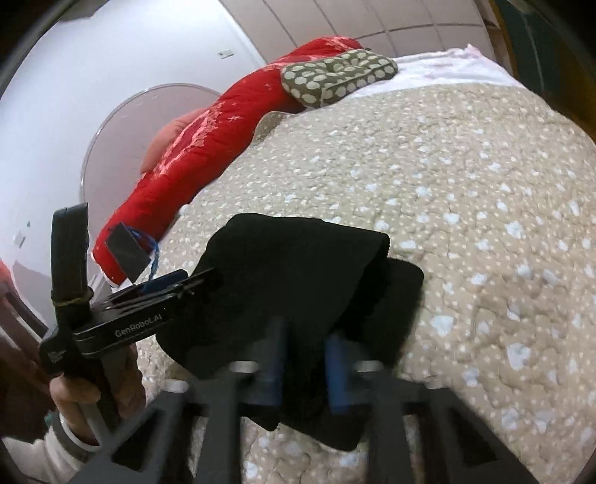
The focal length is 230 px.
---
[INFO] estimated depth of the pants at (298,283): 145 millimetres
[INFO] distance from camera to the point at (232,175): 504 millimetres
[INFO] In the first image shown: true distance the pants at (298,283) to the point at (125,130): 1590 millimetres
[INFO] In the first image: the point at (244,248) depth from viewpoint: 182 millimetres
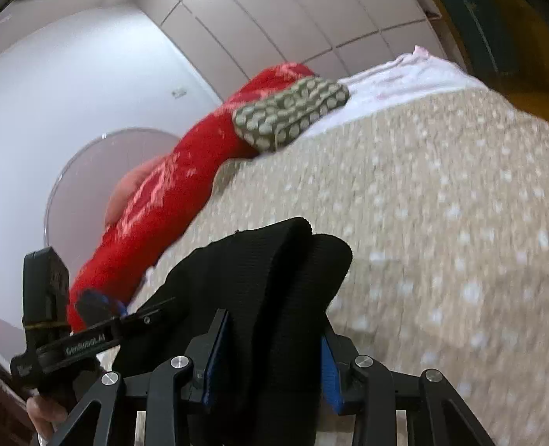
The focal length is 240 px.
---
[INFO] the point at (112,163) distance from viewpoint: 1298 millimetres
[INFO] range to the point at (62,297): 139 millimetres
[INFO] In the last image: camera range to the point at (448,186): 215 millimetres
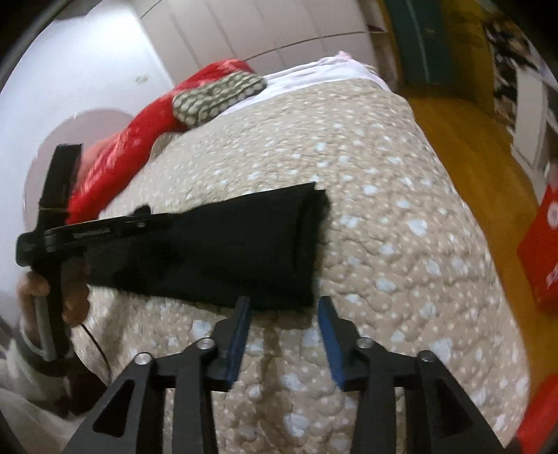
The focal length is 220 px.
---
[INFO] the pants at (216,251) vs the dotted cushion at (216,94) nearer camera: the pants
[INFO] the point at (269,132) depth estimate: 354 millimetres
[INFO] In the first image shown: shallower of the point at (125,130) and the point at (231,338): the point at (231,338)
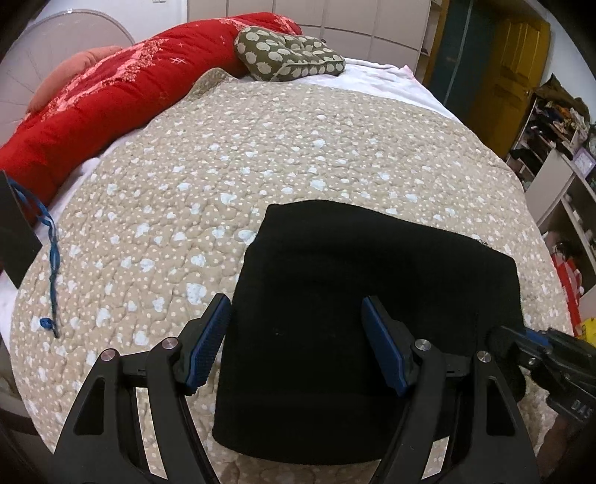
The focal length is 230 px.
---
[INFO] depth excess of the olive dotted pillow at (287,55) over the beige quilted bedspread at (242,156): 202 millimetres
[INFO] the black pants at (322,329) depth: 117 millimetres
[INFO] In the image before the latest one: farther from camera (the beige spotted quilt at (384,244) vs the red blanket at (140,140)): the red blanket
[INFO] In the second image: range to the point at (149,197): 697 millimetres
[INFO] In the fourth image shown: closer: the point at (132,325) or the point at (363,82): the point at (132,325)
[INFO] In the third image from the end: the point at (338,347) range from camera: 81 millimetres
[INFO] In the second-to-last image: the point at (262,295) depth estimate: 152 millimetres
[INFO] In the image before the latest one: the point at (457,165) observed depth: 926 millimetres
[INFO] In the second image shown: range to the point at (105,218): 1107 millimetres
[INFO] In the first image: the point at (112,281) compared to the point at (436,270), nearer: the point at (436,270)
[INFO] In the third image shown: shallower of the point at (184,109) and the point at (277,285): the point at (277,285)
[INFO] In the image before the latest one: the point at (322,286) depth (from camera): 152 millimetres
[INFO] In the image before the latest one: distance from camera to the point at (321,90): 424 millimetres
